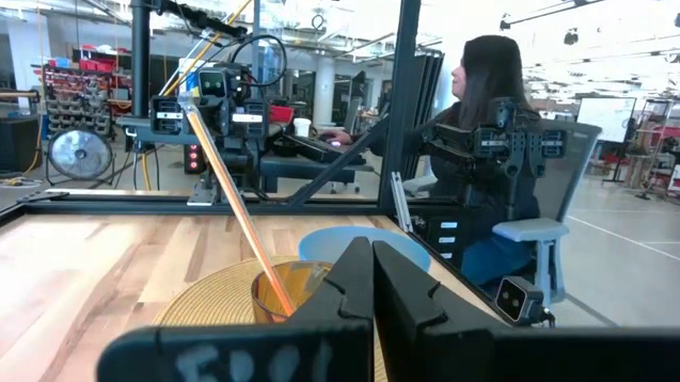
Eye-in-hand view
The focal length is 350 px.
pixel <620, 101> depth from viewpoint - 3152 mm
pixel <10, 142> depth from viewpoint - 2349 mm
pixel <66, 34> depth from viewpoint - 2930 mm
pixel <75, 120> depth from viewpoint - 2637 mm
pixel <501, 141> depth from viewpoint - 712 mm
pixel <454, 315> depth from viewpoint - 61 mm
